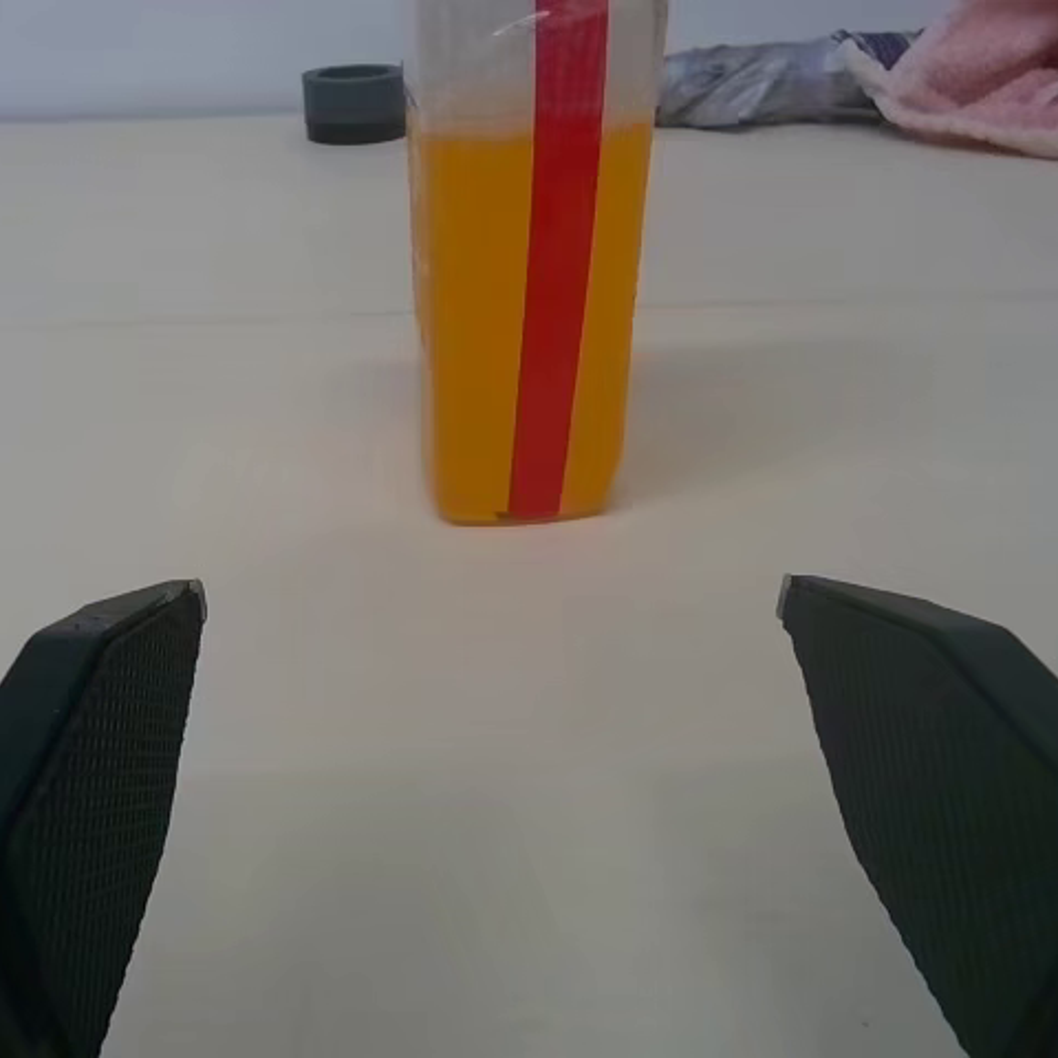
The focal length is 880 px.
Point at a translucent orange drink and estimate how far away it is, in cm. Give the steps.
Position in the image: (477, 329)
Endpoints: (413, 255), (637, 266)
Apparent span = sqrt((637 - 413)**2 + (266 - 255)**2) = 224 px
Actual span ~ 4.5 cm
Distance from the camera = focal length * actual span / apparent span = 880 * 4.5 / 224 = 17.7 cm
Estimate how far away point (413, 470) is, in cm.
22.2
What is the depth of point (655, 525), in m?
0.197
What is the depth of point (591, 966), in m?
0.113
